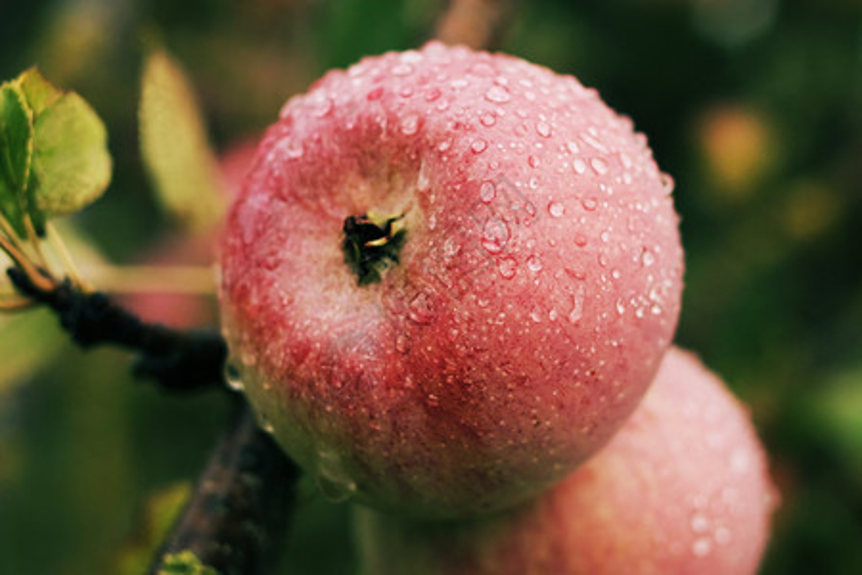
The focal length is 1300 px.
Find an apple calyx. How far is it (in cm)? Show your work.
Location: (372, 244)
Endpoints: (359, 284), (384, 217)
Size in pixels = √((384 - 359)² + (284 - 217)²) = 72 px
True size ≈ 1.1 cm
Distance = focal length × true size / size in pixels = 1300 × 1.1 / 72 = 19.9 cm
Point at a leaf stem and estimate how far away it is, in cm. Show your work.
Location: (66, 259)
Endpoints: (46, 223), (87, 292)
Size in pixels = √((87 - 46)² + (292 - 223)²) = 80 px
True size ≈ 1.3 cm
Distance = focal length × true size / size in pixels = 1300 × 1.3 / 80 = 21.1 cm
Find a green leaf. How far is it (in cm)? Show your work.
Location: (179, 146)
Endpoints: (152, 52), (202, 229)
Size in pixels = √((202 - 152)² + (229 - 52)²) = 184 px
True size ≈ 3.8 cm
Distance = focal length × true size / size in pixels = 1300 × 3.8 / 184 = 26.8 cm
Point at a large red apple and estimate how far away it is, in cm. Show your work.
Location: (447, 280)
Endpoints: (324, 483), (569, 77)
Size in pixels = √((569 - 324)² + (483 - 77)²) = 474 px
True size ≈ 7.1 cm
Distance = focal length × true size / size in pixels = 1300 × 7.1 / 474 = 19.5 cm
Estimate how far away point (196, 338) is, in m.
0.24
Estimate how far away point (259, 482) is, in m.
0.23
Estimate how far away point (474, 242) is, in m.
0.19
